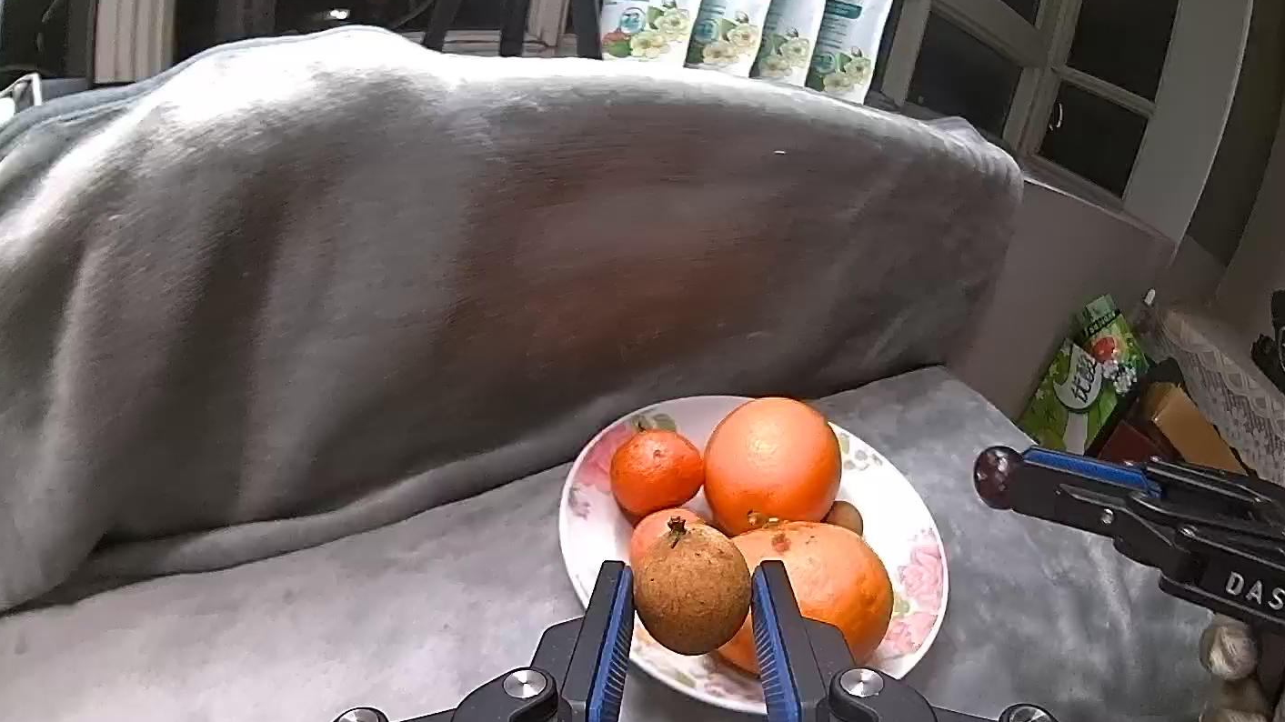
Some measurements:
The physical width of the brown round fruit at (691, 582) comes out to 1.0 inches.
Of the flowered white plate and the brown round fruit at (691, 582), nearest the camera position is the brown round fruit.
